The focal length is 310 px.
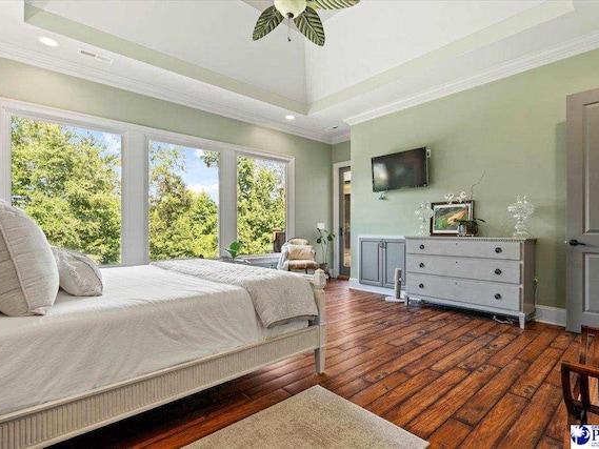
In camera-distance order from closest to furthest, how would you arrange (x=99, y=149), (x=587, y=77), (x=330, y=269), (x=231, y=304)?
(x=231, y=304) < (x=587, y=77) < (x=99, y=149) < (x=330, y=269)

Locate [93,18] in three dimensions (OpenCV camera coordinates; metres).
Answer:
(-2.08, -2.08, 3.20)

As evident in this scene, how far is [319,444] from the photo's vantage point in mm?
1479

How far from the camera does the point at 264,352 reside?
6.27 ft

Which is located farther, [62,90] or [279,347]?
[62,90]

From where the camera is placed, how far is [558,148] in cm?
330

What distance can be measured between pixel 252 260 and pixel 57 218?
2664mm

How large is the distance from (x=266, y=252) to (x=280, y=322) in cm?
372

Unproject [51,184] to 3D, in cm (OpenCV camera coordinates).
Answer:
(-286, -46, 367)

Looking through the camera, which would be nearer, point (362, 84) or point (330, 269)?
point (362, 84)

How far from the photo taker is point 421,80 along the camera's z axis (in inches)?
157

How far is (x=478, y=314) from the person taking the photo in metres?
3.64

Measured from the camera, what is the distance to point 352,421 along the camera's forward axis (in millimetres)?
1650

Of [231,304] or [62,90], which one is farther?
[62,90]

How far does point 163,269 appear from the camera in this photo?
278cm

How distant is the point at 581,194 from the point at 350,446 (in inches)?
123

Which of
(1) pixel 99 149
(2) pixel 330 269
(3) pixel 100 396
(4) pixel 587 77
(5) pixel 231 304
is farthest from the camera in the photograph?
(2) pixel 330 269

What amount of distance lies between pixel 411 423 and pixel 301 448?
1.98 feet

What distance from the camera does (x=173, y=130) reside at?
4474mm

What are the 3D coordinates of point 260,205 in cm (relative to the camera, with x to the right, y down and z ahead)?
(-68, -33, 557)

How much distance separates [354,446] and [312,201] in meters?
5.03

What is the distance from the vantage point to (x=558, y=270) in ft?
10.8

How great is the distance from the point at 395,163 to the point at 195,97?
308 centimetres
